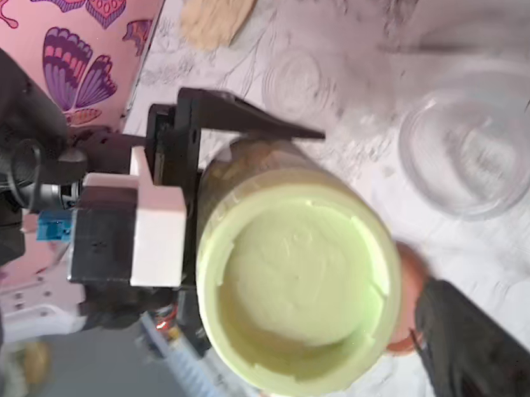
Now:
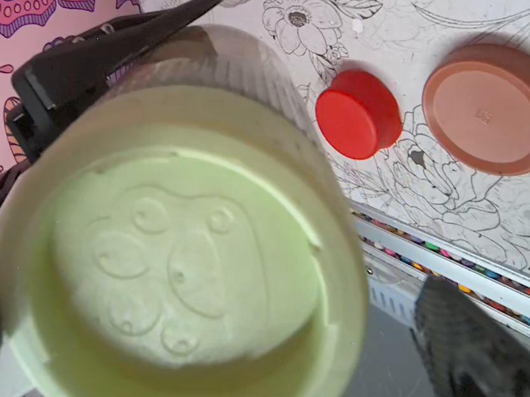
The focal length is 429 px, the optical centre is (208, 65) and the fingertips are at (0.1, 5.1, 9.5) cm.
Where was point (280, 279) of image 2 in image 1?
[345, 306]
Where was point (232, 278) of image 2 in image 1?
[323, 293]
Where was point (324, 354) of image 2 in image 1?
[358, 354]
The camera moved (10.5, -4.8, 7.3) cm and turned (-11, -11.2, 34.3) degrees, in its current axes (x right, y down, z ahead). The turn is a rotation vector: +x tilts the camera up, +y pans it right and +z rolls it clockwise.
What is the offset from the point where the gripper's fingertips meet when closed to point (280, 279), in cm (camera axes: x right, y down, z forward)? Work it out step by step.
Same point in image 1: (345, 306)
Lens distortion: small
With the camera's turn undone = (345, 306) rotated by (11, 11.2, -34.3) degrees = (525, 87)
Parallax in x = 525 - 280 = 245 px
Pixels from centre = 525 - 208 = 317 px
Depth = (focal length * move right - pixels from centre * move ahead) / parallax = (429 * 10.5 - 317 * 7.3) / 245 = (4504.5 - 2314.1) / 245 = 2190.4 / 245 = 8.9 cm
Right of the camera ≈ 1.5 cm
Down from the camera ≈ 4.2 cm
Offset = (right, down, depth) - fingertips = (1.5, 4.2, 8.9) - (0.1, 5.1, 9.5) = (1.4, -0.9, -0.6) cm
Would the fingertips close on that exact spot? maybe
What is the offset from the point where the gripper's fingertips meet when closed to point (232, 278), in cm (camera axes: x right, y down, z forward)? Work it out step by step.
Same point in image 1: (323, 293)
Lens distortion: small
With the camera's turn undone = (323, 293) rotated by (11, 11.2, -34.3) degrees = (496, 88)
Parallax in x = 496 - 232 = 264 px
Pixels from centre = 496 - 208 = 288 px
Depth = (focal length * move right - pixels from centre * move ahead) / parallax = (429 * 10.5 - 288 * 7.3) / 264 = (4504.5 - 2102.4) / 264 = 2402.1 / 264 = 9.1 cm
Right of the camera ≈ 0.5 cm
Down from the camera ≈ 4.2 cm
Offset = (right, down, depth) - fingertips = (0.5, 4.2, 9.1) - (0.1, 5.1, 9.5) = (0.4, -0.9, -0.4) cm
Would the fingertips close on that exact spot? yes
